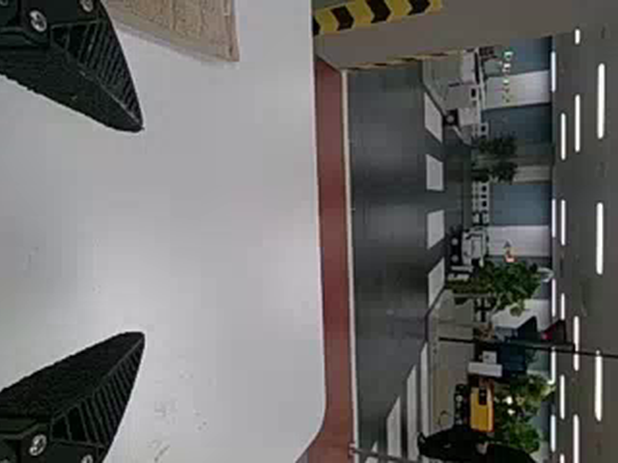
the spot at pixel (375, 361) depth value: 12.5 ft
how much farther the spot at pixel (545, 161) is than the spot at pixel (157, 26): 35.6 ft
estimated 3D distance, the spot at pixel (545, 161) to the spot at pixel (157, 26): 41.8 ft
